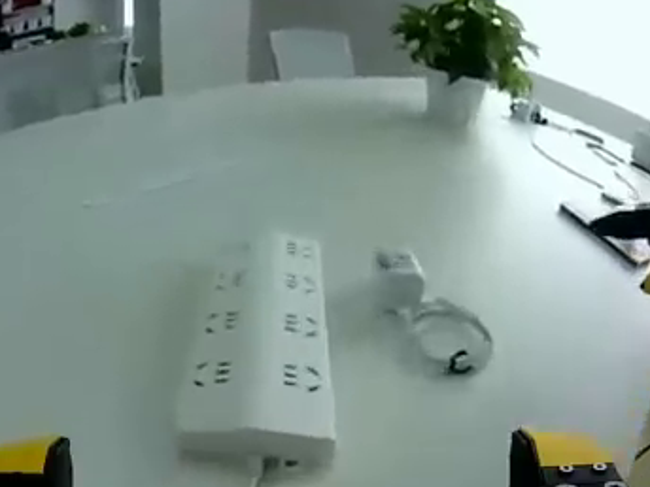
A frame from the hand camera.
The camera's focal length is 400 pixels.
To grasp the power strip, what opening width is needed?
~0.091 m
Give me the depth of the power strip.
~0.226 m
